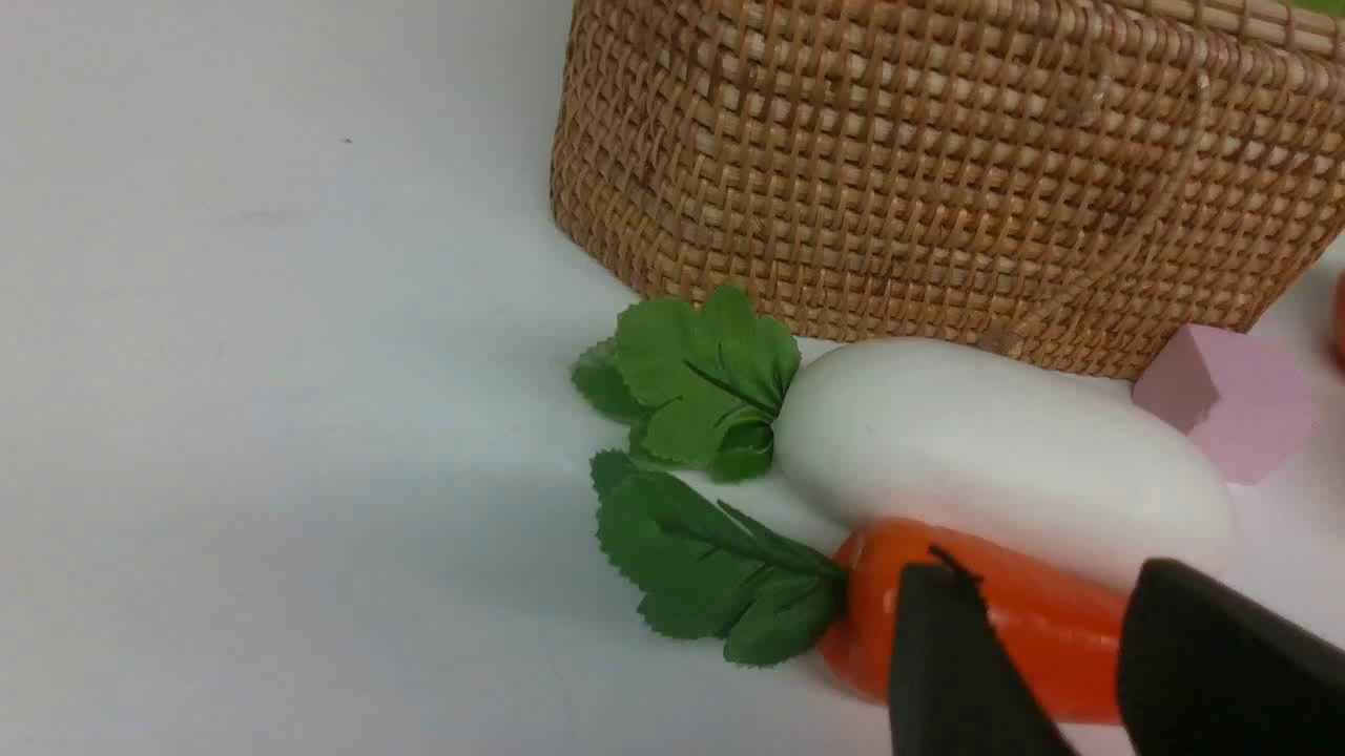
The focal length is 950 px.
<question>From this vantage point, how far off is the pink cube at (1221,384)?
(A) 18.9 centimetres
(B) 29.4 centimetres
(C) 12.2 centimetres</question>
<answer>B</answer>
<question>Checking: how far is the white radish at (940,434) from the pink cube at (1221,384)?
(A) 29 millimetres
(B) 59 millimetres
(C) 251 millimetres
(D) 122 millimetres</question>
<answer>D</answer>
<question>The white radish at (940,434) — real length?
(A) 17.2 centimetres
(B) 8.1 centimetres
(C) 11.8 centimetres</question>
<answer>C</answer>
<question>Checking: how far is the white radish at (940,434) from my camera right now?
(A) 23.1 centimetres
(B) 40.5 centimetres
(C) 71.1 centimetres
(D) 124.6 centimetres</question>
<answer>A</answer>
